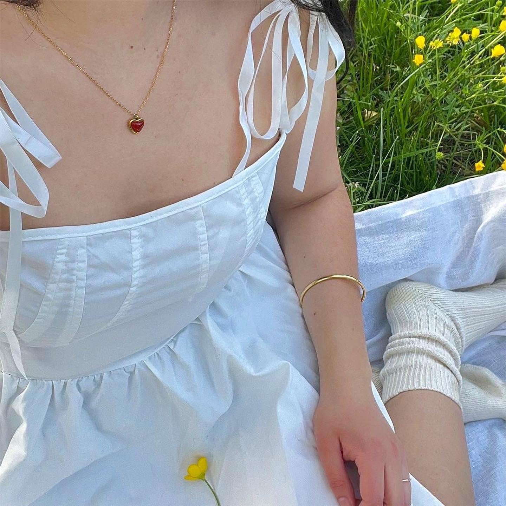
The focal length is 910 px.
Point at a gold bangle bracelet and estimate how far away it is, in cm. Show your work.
Position in the image: (333, 277)
Opposite edges: (302, 290), (361, 282)
Size in the image = sqrt((361 - 302)**2 + (290 - 282)**2) = 60 px
Physical size ~ 6.2 cm
Distance from the camera = focal length * physical size / size in the image = 910 * 6.2 / 60 = 94.0 cm
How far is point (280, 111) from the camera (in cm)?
85.4
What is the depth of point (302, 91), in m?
0.886
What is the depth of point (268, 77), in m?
0.854
